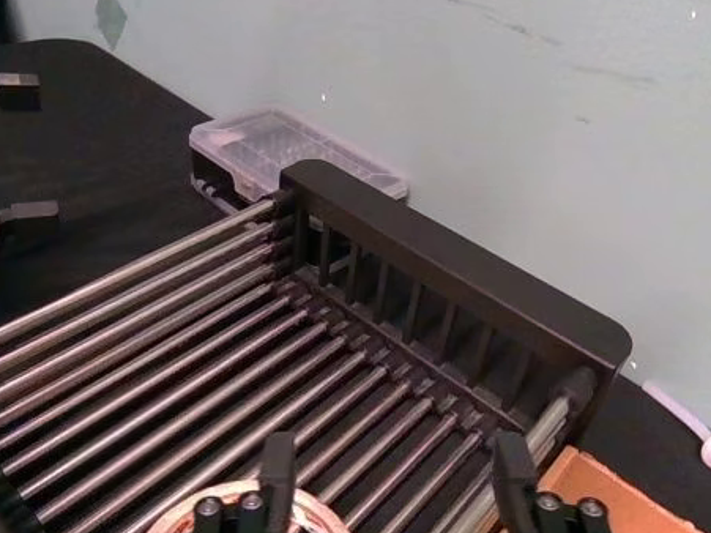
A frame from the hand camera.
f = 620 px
Prompt: Depth check: is the spot at pixel 703,238 in front of the spot at pixel 24,251 from the camera's point of view?
Response: yes

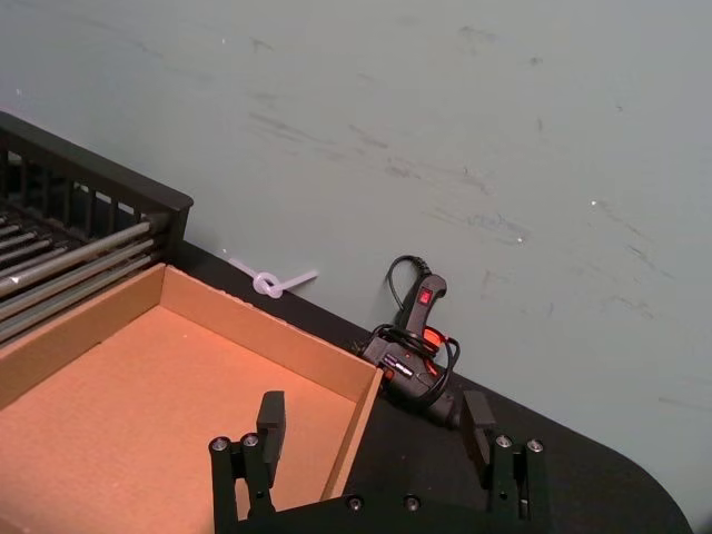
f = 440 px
Prompt: Depth check: is the spot at pixel 114,342 in front of the spot at pixel 246,135 from the camera's point of view?
Response: yes

